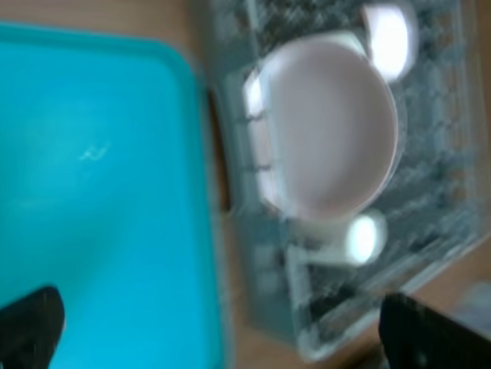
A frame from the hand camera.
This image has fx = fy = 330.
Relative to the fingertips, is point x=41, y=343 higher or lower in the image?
Lower.
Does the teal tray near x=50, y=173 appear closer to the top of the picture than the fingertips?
Yes.
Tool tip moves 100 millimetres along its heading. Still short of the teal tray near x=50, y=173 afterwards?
Yes.
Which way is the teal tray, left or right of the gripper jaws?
Left.
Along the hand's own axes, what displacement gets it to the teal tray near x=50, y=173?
Left: 160 millimetres, then down: 54 millimetres, then forward: 211 millimetres.
